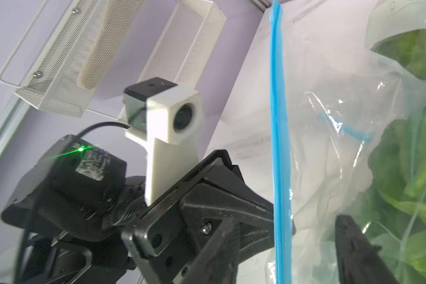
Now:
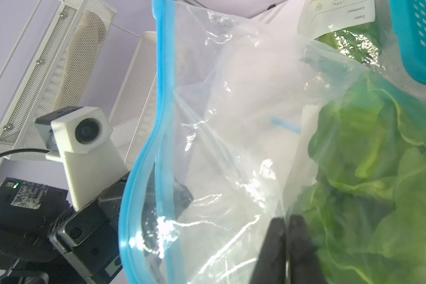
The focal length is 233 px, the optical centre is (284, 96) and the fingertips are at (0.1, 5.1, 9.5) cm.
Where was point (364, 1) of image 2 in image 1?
out of view
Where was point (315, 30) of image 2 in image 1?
[405, 23]
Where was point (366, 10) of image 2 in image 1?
out of view
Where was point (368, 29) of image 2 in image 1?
out of view
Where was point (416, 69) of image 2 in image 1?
out of view
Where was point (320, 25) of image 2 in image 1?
[413, 17]
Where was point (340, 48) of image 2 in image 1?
out of view
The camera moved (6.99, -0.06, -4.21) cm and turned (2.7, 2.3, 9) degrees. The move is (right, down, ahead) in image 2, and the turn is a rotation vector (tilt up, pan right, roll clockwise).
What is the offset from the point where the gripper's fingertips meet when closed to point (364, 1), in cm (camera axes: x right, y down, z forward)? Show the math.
Match in image 1: out of view, so can't triangulate
Depth by eye ≈ 28.3 cm
Right of the camera ≈ 9.7 cm
Down from the camera ≈ -10.8 cm
Offset = (right, down, depth) − fingertips = (9.7, -10.8, 28.3) − (0.1, 5.1, 9.5) = (9.6, -15.9, 18.8) cm
Between the fingers? no
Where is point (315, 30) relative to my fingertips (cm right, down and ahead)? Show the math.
Match in image 1: (405, 23)
Lens distortion: small
With the camera's turn undone = (405, 23) rotated by (-2.7, -2.3, -9) degrees = (380, 19)
Parallax in x = 380 − 315 = 65 px
Pixels from centre = 380 − 284 = 96 px
Depth = (focal length × move right − pixels from centre × move ahead) / parallax = (233 × 6.99 − 96 × (-4.21)) / 65 = (1628.67 − (-404.16)) / 65 = 2032.83 / 65 = 31.3 cm
Right of the camera ≈ 4.2 cm
Down from the camera ≈ -8.3 cm
Offset = (right, down, depth) − fingertips = (4.2, -8.3, 31.3) − (0.1, 5.1, 9.5) = (4.1, -13.4, 21.8) cm
Between the fingers? no
